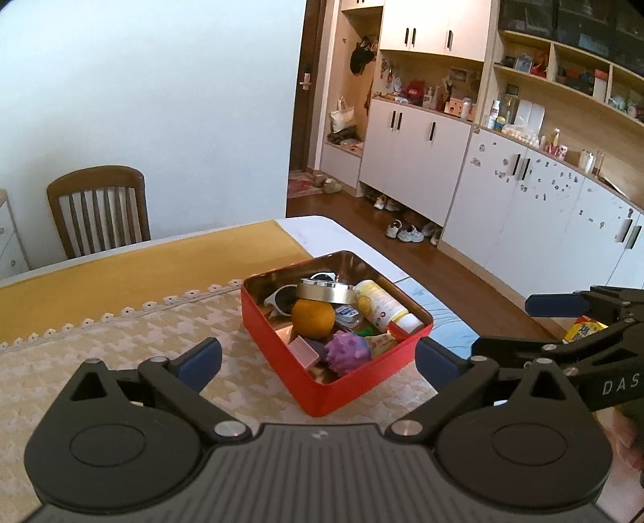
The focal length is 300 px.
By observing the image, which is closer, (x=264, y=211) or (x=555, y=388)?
(x=555, y=388)

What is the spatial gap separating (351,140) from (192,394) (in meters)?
3.121

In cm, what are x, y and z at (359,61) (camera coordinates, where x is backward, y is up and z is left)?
(-250.4, 209.6, -41.2)

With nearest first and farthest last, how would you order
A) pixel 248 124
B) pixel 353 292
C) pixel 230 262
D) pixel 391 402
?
pixel 391 402 → pixel 353 292 → pixel 230 262 → pixel 248 124

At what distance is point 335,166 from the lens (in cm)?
293.9

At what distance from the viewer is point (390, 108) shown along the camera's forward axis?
7.011ft

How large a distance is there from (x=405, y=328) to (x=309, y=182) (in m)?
2.805

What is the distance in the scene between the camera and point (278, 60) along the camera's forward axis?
102.4 centimetres

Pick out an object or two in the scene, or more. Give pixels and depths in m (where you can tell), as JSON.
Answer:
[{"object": "purple spiky ball", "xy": [347, 349], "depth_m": 0.307}, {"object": "yellow label", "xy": [378, 307], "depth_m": 0.377}, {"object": "patterned table mat", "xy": [120, 342], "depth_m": 0.326}, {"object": "round gold-rimmed tin", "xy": [326, 292], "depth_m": 0.352}, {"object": "small pink box", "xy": [304, 351]}]

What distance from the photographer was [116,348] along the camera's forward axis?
316mm

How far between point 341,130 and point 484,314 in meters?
2.254

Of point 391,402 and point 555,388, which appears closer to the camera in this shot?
point 555,388

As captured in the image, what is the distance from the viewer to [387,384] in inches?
13.19

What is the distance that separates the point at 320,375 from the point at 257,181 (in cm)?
113.4

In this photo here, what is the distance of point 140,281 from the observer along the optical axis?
1.391ft

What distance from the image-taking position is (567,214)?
49.52 inches

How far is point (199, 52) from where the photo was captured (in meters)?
0.838

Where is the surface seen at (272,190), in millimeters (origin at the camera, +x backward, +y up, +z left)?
(-1380, 370, 218)
